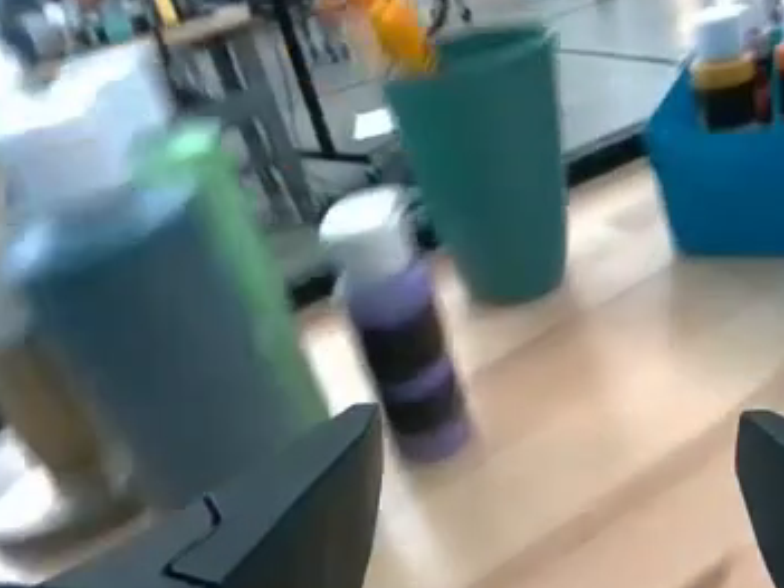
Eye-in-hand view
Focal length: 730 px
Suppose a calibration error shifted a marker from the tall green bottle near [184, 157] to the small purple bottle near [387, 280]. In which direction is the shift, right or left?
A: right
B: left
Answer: A
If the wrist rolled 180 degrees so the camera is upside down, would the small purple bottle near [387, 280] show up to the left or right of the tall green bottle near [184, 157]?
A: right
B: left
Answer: B
